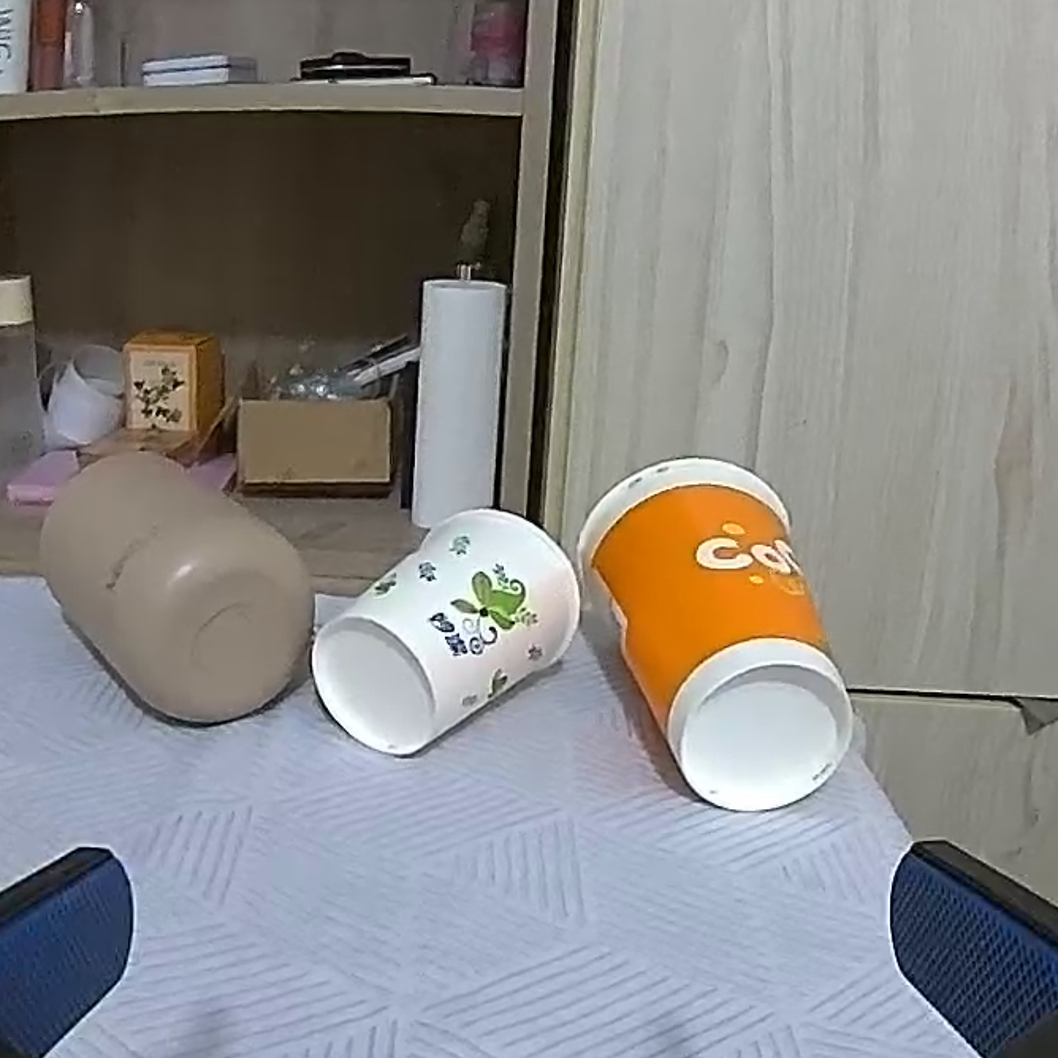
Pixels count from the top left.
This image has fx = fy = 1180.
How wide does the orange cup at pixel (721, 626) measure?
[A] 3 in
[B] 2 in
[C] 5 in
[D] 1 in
[A] 3 in
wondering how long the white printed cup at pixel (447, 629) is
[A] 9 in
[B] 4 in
[B] 4 in
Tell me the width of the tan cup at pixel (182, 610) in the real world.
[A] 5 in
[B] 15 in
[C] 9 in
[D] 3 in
[D] 3 in
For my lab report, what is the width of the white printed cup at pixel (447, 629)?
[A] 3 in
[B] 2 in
[B] 2 in
